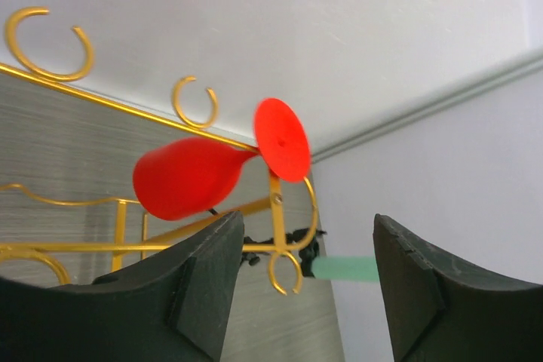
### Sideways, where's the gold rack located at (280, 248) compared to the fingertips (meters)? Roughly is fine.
left by 0.02

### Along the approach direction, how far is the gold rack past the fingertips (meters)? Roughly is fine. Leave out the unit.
0.04

